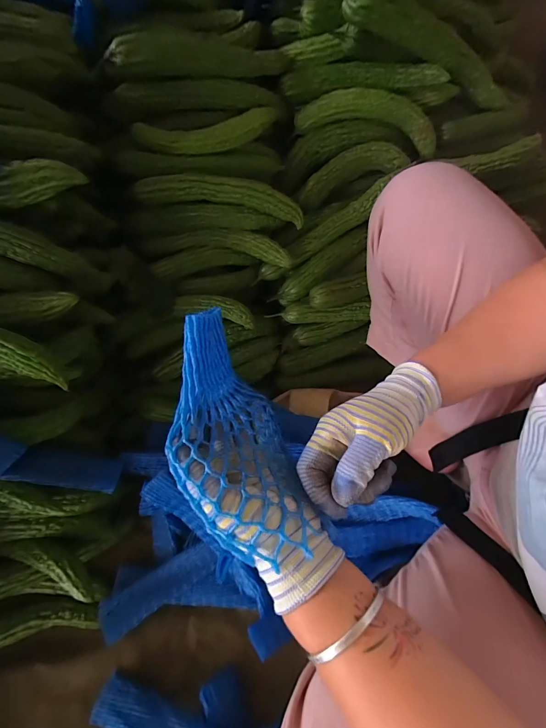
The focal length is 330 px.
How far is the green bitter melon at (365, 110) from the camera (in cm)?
56.1
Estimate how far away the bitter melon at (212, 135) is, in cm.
52.9
